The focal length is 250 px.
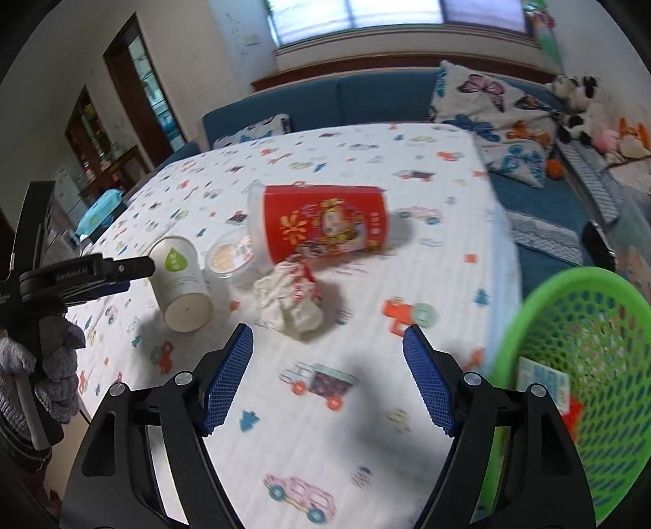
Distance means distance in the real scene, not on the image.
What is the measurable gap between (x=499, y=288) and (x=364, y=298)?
0.121m

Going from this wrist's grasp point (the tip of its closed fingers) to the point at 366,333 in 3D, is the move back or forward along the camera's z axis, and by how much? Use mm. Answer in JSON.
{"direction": "forward", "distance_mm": 57}

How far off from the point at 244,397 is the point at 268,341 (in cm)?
5.3

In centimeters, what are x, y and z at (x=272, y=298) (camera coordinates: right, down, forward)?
(-3.9, 2.5, 17.5)

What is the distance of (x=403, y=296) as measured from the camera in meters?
0.199

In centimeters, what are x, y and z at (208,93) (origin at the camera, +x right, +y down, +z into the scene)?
(-88.0, -124.3, 138.3)

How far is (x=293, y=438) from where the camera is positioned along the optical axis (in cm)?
14.3

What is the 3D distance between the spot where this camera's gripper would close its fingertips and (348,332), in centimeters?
6.6

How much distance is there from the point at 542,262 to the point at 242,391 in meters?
0.703

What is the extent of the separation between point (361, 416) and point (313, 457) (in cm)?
4.5

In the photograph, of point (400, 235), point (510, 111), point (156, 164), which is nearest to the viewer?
point (400, 235)

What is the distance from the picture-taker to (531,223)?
57.1cm

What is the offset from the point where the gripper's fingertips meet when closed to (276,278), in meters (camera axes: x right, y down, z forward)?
(-0.039, -0.025, 0.053)

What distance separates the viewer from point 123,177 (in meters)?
2.220

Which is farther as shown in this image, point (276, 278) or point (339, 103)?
point (339, 103)

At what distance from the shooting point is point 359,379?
0.163 m

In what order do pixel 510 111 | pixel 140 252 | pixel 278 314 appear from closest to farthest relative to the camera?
pixel 278 314 < pixel 140 252 < pixel 510 111

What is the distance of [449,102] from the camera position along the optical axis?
0.798 m

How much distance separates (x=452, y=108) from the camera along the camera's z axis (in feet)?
2.631

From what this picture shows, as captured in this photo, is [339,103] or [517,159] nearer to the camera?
[517,159]

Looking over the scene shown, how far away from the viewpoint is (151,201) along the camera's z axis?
545 millimetres

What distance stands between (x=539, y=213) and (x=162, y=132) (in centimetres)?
340.1

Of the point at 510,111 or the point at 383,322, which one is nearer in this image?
the point at 383,322

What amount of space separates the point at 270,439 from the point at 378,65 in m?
1.613

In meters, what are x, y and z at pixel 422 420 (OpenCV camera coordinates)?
(0.062, 0.103, 0.132)

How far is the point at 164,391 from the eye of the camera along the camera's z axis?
2.43 inches

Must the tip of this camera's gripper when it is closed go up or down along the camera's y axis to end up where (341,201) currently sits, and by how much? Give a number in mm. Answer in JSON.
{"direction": "up", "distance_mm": 88}
